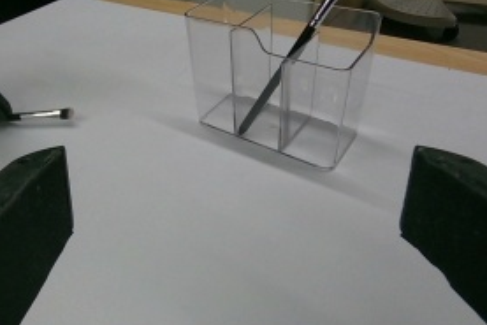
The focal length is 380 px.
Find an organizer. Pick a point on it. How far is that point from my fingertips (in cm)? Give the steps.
Where the fingertips would meet: pixel (231, 160), depth ≈ 11.2 cm
Organizer: pixel (245, 27), depth ≈ 25.6 cm
Forward = object depth - fingertip depth = 25.6 - 11.2 = 14.4 cm
Right of the fingertips ≈ 2.1 cm
Down from the fingertips ≈ -8.1 cm
Straight-line distance = sqrt(forward^2 + right^2 + down^2) = sqrt(14.4^2 + 2.1^2 + (-8.1)^2) = 16.7 cm
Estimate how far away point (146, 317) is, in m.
0.209
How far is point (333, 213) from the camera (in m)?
0.252
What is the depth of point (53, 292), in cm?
22.6
